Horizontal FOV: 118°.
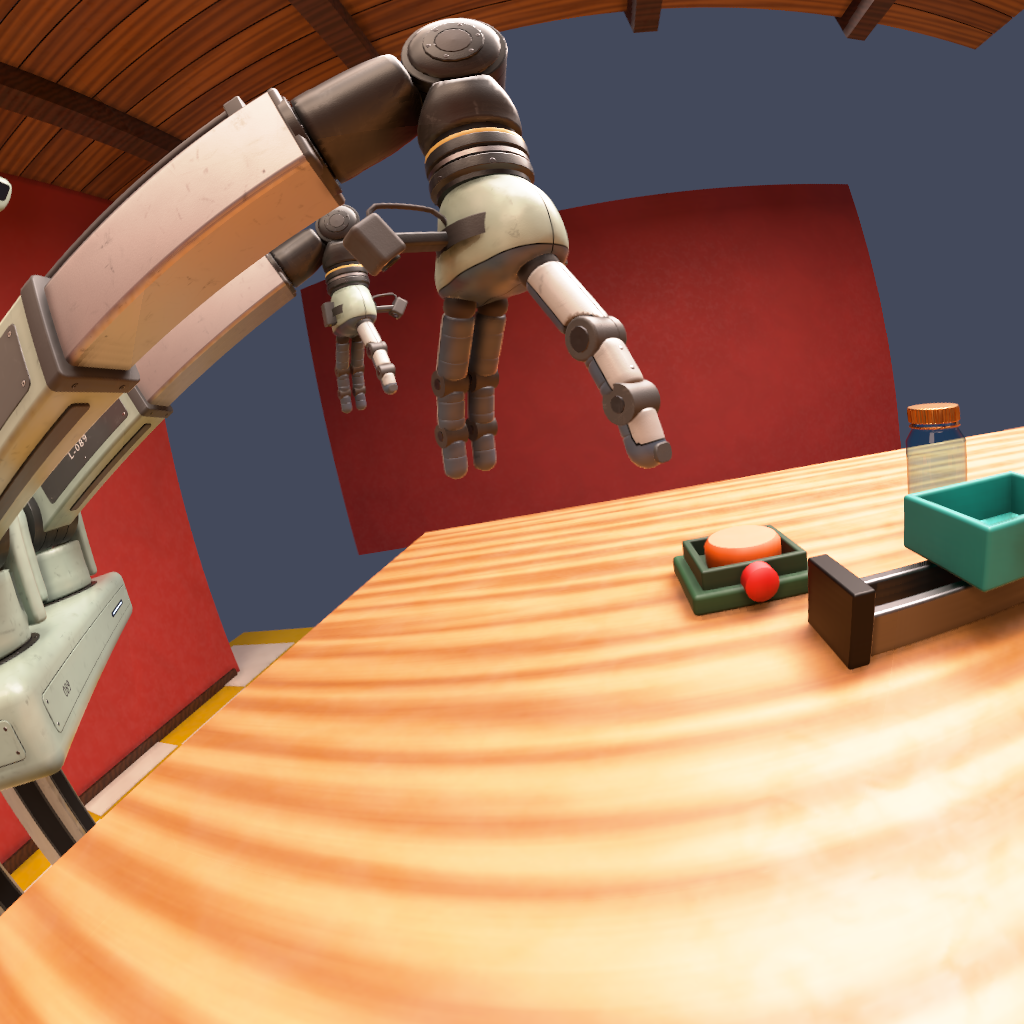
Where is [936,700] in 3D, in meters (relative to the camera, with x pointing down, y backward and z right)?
(0.099, -0.181, 0.223)

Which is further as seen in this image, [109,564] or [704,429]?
[704,429]

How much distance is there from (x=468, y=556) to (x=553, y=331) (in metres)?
4.170

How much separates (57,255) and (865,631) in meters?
3.129

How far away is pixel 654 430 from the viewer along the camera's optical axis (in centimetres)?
20.0

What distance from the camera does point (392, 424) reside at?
4870mm

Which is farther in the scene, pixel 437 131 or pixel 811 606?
pixel 811 606

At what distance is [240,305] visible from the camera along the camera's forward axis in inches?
21.48

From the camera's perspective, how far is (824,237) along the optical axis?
3771 mm

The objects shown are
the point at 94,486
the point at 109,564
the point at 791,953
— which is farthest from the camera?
the point at 109,564

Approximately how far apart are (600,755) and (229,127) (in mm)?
405

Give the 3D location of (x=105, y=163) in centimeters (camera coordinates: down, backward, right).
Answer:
(-179.8, -149.0, -209.7)

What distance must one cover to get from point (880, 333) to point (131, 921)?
229.01 inches

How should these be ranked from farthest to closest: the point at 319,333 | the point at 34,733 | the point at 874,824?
the point at 319,333, the point at 34,733, the point at 874,824

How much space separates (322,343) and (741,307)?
423.5 centimetres

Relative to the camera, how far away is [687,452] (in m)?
4.501

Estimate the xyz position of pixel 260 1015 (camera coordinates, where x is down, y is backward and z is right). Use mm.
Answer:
(183, -96, -92)

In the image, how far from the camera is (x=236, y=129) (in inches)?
7.52

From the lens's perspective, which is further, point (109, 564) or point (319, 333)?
point (319, 333)

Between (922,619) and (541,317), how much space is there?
4604 mm

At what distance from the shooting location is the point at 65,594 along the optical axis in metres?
0.523

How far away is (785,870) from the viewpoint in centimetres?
13.3

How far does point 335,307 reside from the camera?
0.586m
